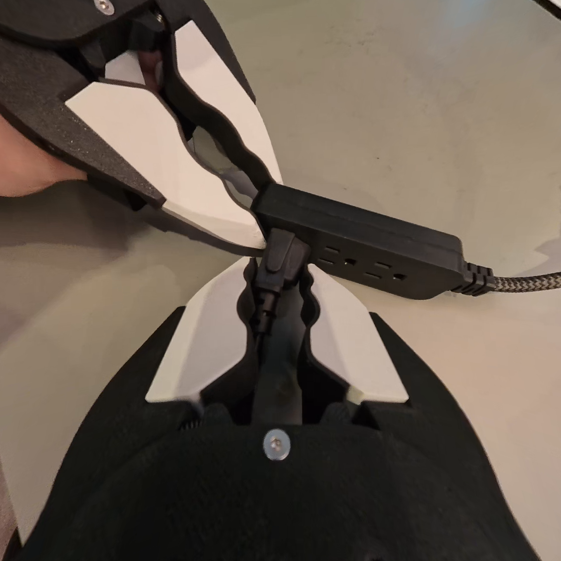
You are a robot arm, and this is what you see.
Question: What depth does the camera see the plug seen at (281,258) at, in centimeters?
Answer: 12.0 cm

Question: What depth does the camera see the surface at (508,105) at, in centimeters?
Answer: 21.0 cm

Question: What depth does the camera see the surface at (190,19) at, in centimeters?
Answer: 10.4 cm

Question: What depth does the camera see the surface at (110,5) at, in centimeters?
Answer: 8.2 cm

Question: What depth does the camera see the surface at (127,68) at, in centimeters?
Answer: 10.2 cm

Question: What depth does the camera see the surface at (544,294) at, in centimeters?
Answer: 15.8 cm

